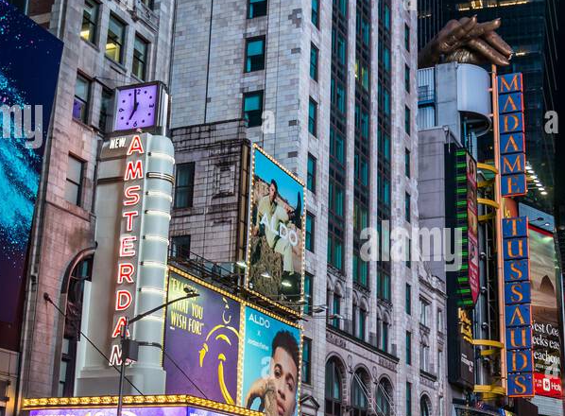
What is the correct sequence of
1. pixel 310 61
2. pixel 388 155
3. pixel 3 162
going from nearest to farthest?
pixel 3 162
pixel 310 61
pixel 388 155

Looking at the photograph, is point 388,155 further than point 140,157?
Yes

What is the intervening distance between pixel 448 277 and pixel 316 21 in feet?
97.2

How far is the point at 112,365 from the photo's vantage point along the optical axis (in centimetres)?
3332

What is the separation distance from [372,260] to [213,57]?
639 inches

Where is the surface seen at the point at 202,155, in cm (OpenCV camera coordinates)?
(-378, -249, 4440)

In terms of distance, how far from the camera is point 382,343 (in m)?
57.9

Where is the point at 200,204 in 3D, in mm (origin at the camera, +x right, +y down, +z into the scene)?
(-3831, -106, 43552)

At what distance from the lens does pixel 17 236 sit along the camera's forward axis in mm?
31823

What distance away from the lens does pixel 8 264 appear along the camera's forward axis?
31256 millimetres

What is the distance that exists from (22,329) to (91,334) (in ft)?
8.37

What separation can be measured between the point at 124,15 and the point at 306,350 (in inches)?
754

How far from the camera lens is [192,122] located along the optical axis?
173ft

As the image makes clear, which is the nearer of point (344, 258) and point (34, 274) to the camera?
point (34, 274)

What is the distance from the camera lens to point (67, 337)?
34.6 m

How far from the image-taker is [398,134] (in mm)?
65600

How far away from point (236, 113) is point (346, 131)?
830 cm

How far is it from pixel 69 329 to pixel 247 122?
18749 mm

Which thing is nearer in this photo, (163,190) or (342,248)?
(163,190)

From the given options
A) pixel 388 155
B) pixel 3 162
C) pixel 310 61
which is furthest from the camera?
pixel 388 155

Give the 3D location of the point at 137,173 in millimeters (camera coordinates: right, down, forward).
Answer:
(-5493, -1267, 35499)

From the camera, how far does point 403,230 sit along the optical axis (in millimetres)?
63648

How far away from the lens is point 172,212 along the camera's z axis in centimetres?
4359
